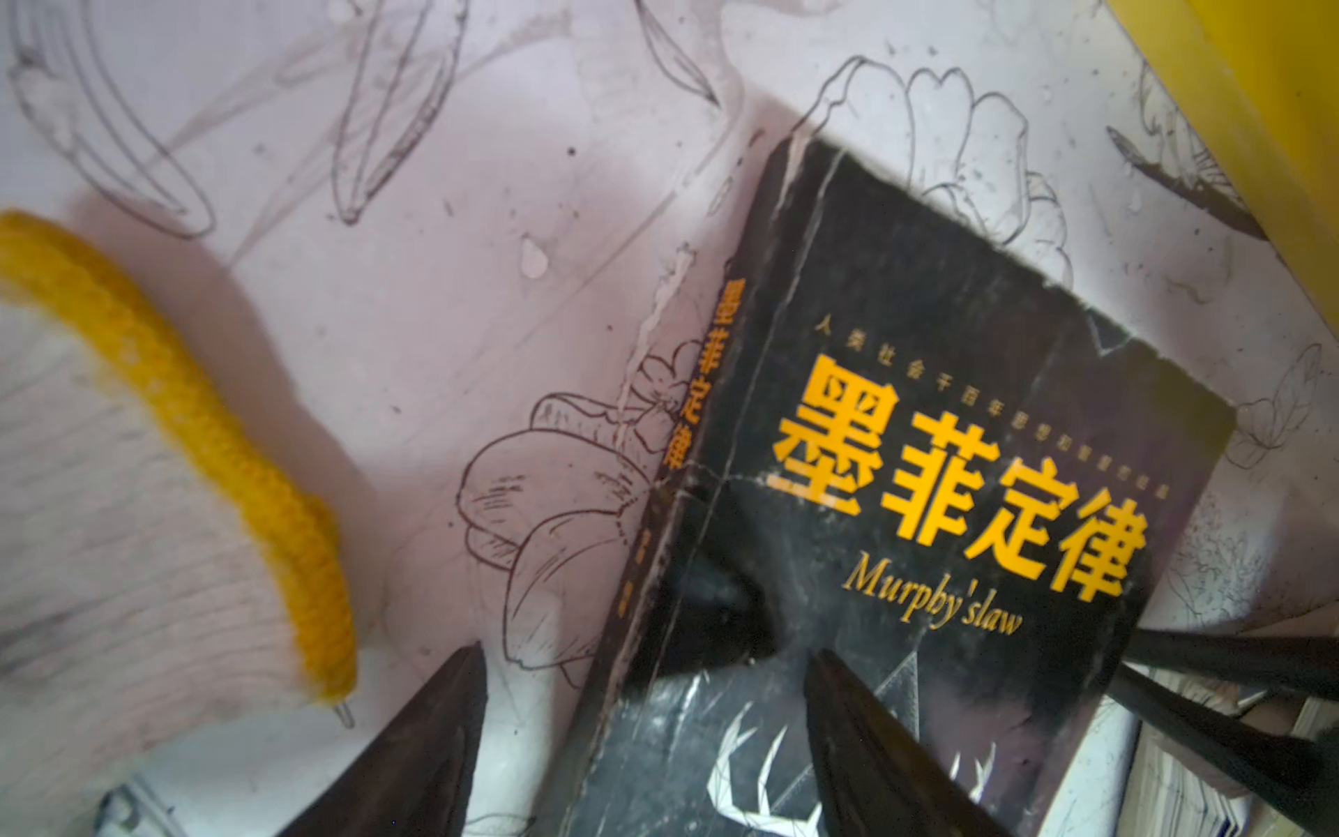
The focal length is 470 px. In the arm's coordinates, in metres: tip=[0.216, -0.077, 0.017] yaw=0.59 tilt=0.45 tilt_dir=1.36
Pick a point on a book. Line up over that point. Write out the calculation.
Book: at (941, 457)
Where the gripper would land: (639, 679)
Error right in the image: about 0.070 m
Error up in the image: about 0.038 m
Image right, in the arm's axes = (cos(yaw), sin(yaw)) = (cos(0.59), sin(0.59)) = (0.831, 0.556)
Image up, in the arm's axes = (-sin(yaw), cos(yaw)) = (-0.556, 0.831)
Move = error right * image right + error up * image up = 0.070 * (0.831, 0.556) + 0.038 * (-0.556, 0.831) = (0.037, 0.070) m
Goal = tip + move = (0.216, -0.077) + (0.037, 0.070) = (0.253, -0.007) m
Distance to move = sqrt(0.037^2 + 0.070^2) = 0.079 m
Lined up already (within 0.02 m)? 0.079 >= 0.02, so no
